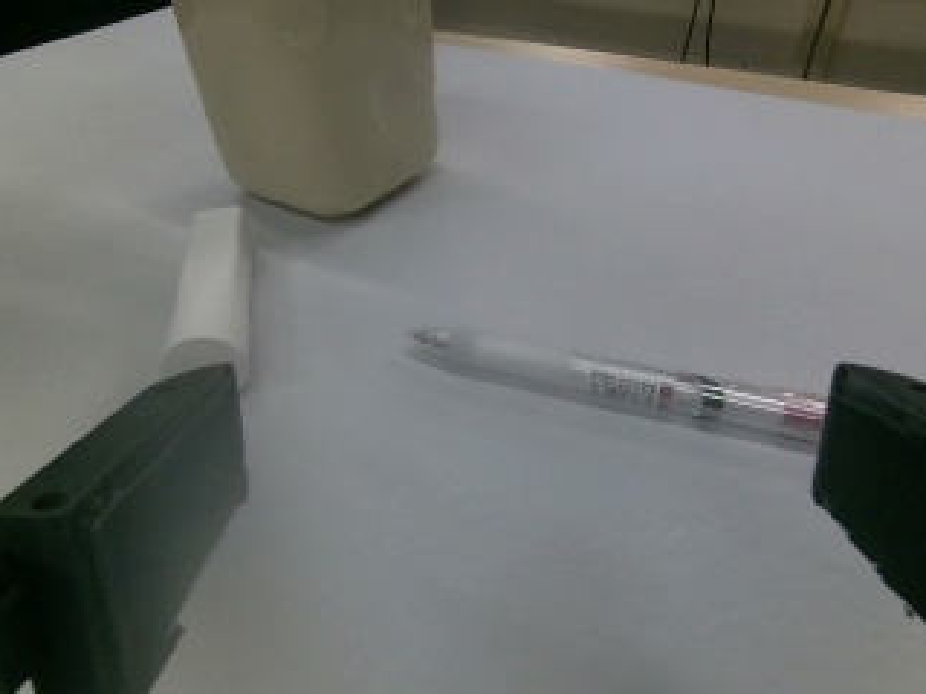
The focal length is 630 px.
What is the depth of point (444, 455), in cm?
17.1
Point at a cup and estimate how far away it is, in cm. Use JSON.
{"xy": [305, 93], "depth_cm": 22.9}
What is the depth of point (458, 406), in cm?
18.4
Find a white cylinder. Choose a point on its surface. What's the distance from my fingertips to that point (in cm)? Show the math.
Where the fingertips would meet: at (520, 382), depth ≈ 11.2 cm
White cylinder: at (209, 296), depth ≈ 19.3 cm
Forward = object depth - fingertip depth = 19.3 - 11.2 = 8.1 cm
Right of the fingertips ≈ -8.9 cm
Down from the fingertips ≈ -2.2 cm
Straight-line distance = sqrt(forward^2 + right^2 + down^2) = sqrt(8.1^2 + (-8.9)^2 + (-2.2)^2) = 12.2 cm
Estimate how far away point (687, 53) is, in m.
1.40
